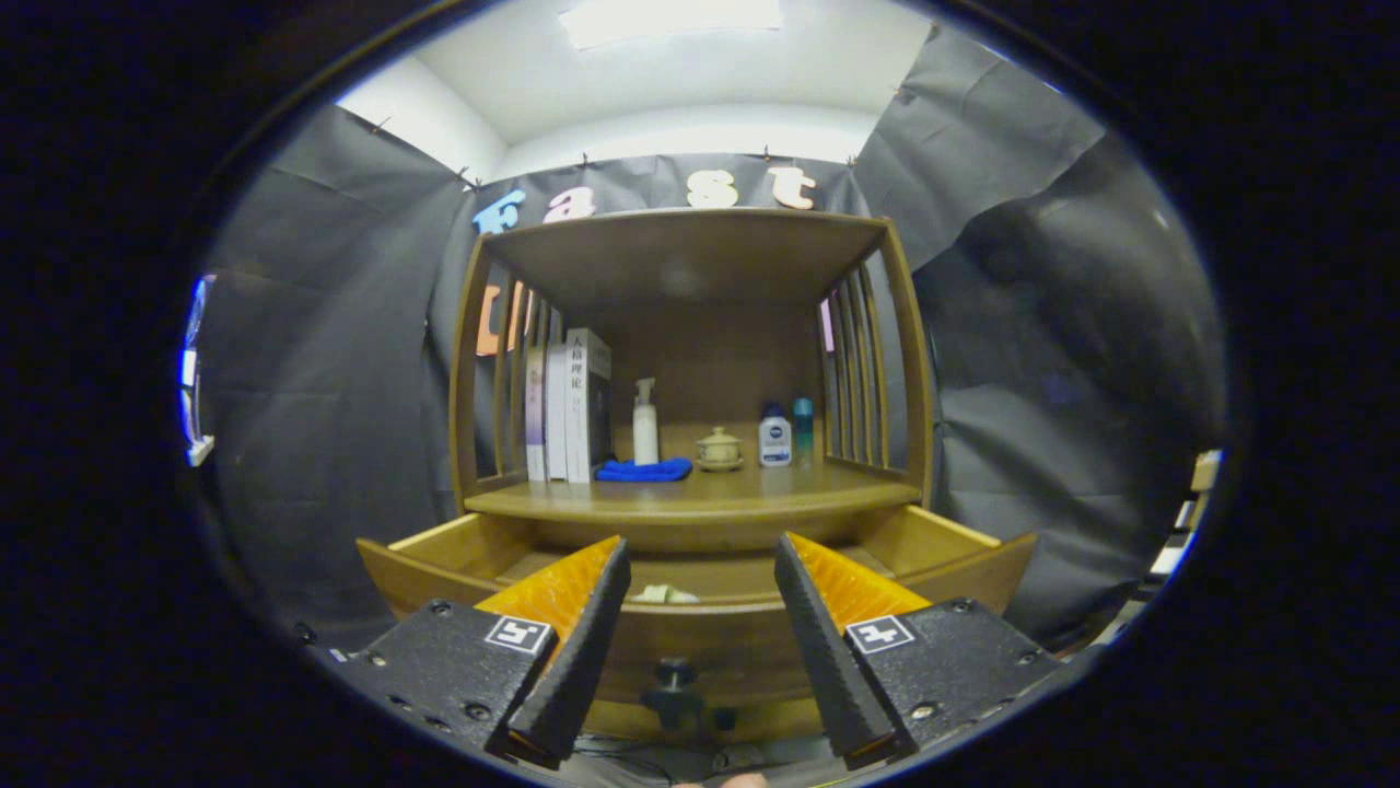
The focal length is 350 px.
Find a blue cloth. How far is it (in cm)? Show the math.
Location: (643, 471)
Endpoints: (596, 472), (691, 469)
Apparent span = √((691 − 596)² + (472 − 469)²) = 95 px
Actual span ≈ 15.1 cm
Depth = focal length × actual span / apparent span = 350 × 15.1 / 95 = 55.6 cm
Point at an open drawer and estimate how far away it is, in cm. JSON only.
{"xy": [700, 640], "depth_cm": 16.9}
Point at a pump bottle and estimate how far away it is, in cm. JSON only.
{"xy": [645, 421], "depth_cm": 63.6}
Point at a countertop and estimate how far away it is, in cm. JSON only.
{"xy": [700, 498], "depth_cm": 40.7}
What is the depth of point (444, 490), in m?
0.994
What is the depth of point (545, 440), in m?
0.511
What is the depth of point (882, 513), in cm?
39.4
